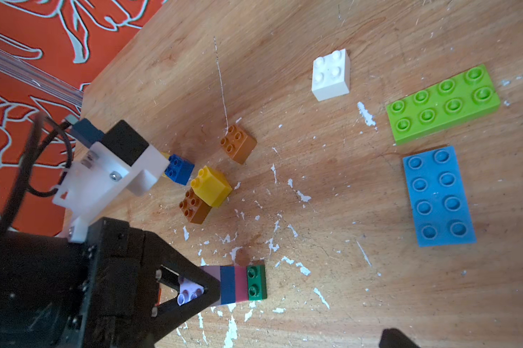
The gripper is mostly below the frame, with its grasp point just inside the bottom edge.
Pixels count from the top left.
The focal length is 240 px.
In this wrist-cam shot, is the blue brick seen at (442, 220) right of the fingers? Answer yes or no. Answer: Yes
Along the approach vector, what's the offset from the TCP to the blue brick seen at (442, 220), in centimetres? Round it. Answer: 8 centimetres
